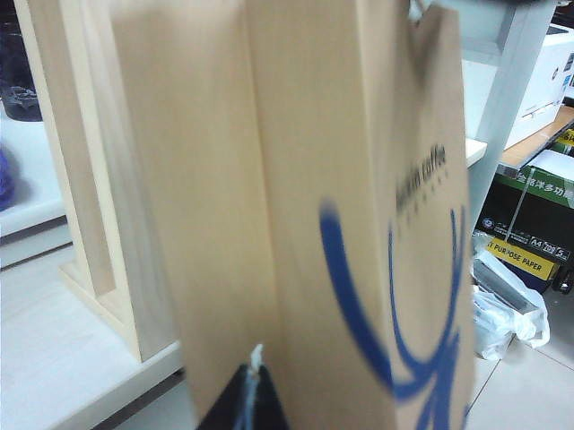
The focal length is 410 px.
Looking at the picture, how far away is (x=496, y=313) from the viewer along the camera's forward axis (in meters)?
1.059

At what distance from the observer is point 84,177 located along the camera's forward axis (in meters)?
0.265

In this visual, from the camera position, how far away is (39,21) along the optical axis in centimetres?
21.1

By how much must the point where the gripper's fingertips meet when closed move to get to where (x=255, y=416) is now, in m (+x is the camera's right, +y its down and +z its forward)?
(0.002, 0.001, -0.016)

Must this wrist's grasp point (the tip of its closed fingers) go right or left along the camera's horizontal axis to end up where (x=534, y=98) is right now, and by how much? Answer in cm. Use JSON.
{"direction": "right", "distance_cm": 47.8}

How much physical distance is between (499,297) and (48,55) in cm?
116.7

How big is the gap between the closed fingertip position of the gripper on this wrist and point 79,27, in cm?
16.9

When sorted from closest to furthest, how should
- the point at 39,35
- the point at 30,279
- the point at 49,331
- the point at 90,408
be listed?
the point at 39,35 → the point at 90,408 → the point at 49,331 → the point at 30,279

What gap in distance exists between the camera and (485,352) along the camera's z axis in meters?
1.092

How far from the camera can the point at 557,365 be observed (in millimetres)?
1116

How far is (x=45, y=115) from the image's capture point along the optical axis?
0.799ft

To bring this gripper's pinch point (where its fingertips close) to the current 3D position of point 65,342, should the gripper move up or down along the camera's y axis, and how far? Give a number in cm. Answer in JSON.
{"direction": "down", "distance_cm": 5.2}

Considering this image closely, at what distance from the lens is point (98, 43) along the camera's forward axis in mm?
186

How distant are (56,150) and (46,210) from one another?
10.9 centimetres

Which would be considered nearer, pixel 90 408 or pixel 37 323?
pixel 90 408

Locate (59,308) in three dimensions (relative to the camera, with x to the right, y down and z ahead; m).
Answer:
(-0.182, 0.072, 0.317)

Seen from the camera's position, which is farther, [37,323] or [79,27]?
[37,323]

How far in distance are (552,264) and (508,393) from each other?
15.06 inches

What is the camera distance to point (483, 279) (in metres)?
1.122

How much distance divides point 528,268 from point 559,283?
126mm

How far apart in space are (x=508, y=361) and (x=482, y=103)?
2.474 feet

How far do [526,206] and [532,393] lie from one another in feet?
1.608

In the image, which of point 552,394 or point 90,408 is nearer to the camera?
point 90,408

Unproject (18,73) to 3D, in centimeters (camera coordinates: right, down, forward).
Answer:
(-31.0, -16.0, 45.8)

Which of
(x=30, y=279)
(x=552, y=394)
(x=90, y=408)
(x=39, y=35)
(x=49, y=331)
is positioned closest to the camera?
(x=39, y=35)

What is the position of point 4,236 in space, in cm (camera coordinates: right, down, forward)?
(-23.2, 1.7, 32.7)

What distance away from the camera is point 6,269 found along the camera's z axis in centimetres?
34.7
